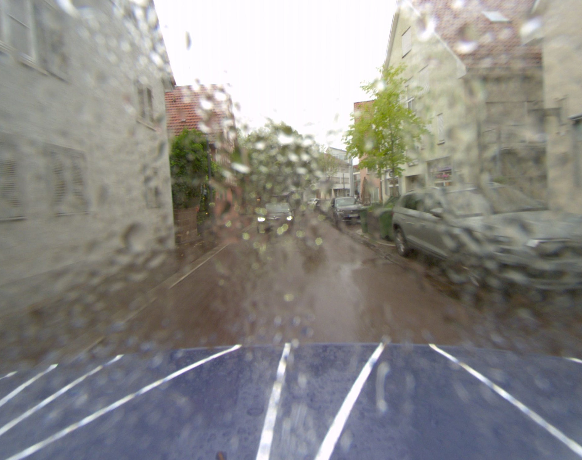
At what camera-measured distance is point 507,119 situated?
1188cm

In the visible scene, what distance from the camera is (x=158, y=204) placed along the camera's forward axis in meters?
8.86

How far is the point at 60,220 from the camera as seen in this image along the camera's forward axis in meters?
5.00

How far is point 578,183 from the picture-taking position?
709 centimetres

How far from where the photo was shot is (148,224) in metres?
8.19

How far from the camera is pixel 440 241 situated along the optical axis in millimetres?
4904

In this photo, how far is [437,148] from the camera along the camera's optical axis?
44.8 ft

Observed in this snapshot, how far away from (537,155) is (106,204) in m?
15.1

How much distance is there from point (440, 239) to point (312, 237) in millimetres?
7381

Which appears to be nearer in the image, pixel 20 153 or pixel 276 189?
pixel 20 153

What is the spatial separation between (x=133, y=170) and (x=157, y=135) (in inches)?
87.1

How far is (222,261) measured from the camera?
313 inches

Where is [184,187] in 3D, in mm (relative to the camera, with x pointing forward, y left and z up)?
(10511, 4043, 1631)

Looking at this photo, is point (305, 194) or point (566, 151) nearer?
point (566, 151)

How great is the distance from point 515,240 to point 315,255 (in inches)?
208

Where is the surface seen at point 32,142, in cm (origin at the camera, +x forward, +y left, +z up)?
(445, 424, 144)

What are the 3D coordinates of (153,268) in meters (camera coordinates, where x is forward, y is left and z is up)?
(8.21, 3.97, -1.08)

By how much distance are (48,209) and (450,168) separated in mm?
14404

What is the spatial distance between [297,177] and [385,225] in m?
33.4

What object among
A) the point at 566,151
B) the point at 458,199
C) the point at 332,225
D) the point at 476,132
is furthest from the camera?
the point at 332,225

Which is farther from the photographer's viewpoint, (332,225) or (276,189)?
(276,189)

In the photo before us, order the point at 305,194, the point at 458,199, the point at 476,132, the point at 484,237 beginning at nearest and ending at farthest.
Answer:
the point at 484,237, the point at 458,199, the point at 476,132, the point at 305,194

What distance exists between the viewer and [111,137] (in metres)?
6.51
